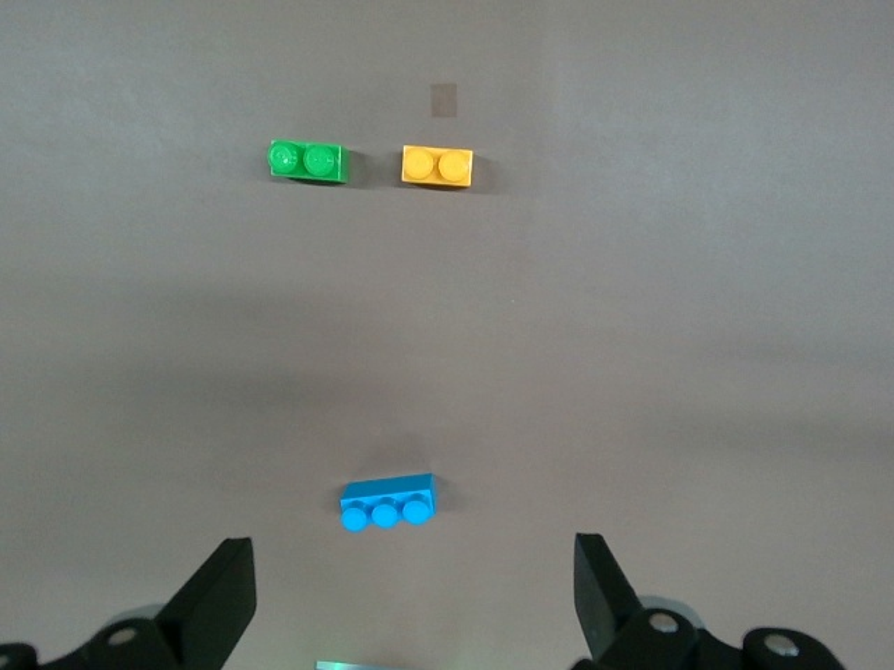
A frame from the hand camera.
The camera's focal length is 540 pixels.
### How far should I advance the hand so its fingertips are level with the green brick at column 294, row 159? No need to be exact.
32 cm

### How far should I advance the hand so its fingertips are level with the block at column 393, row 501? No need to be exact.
37 cm

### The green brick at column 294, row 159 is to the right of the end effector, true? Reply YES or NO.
NO

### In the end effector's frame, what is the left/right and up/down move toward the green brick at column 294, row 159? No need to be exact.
left: 13 cm / up: 19 cm

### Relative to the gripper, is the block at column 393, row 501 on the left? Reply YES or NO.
YES

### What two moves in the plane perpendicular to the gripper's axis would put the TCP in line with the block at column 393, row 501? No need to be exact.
left: 5 cm / down: 13 cm

